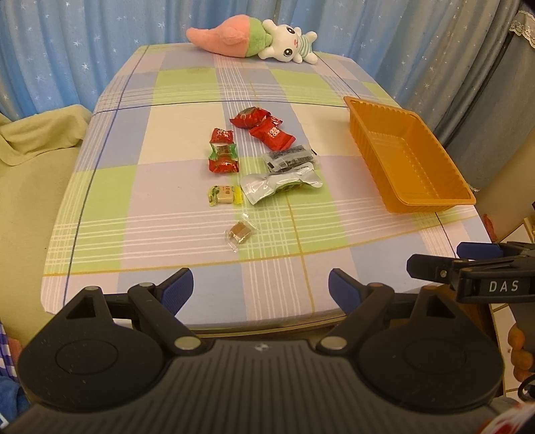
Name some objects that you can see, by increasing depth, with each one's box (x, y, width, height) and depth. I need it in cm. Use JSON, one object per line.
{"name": "yellow wrapped candy", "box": [208, 185, 34, 21], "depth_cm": 33.1}
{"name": "silver snack packet", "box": [240, 163, 83, 42], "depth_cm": 34.0}
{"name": "red wrapped candy", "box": [209, 156, 30, 18], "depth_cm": 35.3}
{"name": "silver snack packet", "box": [262, 145, 53, 28], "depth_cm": 37.0}
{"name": "red wrapped candy", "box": [210, 128, 24, 16], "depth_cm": 39.6}
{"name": "red wrapped candy", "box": [249, 117, 47, 34], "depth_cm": 39.9}
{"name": "red wrapped candy", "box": [229, 107, 41, 22], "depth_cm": 40.9}
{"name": "orange plastic basket", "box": [344, 96, 132, 117], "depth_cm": 44.6}
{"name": "plush bunny toy", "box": [186, 15, 132, 49], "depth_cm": 54.1}

